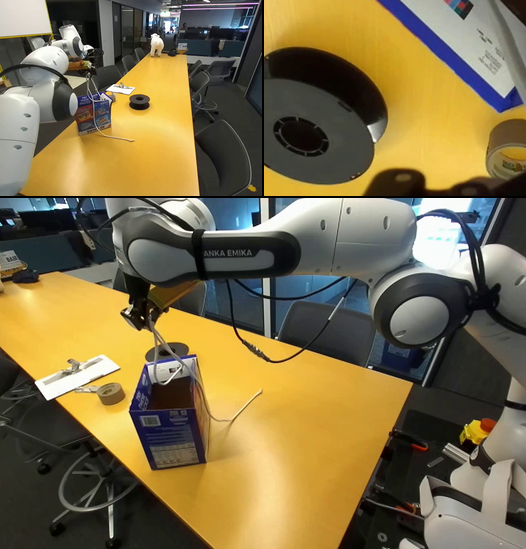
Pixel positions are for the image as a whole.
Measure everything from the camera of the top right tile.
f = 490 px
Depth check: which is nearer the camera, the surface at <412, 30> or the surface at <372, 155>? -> It's the surface at <412, 30>.
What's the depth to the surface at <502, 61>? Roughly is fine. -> It's about 36 cm away.
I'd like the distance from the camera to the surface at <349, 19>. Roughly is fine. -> That's 63 cm.
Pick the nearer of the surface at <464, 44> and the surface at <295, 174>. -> I'd say the surface at <464, 44>.
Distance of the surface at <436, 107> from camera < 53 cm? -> No.
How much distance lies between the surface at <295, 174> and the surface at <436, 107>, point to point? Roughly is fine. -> Straight line: 24 cm.
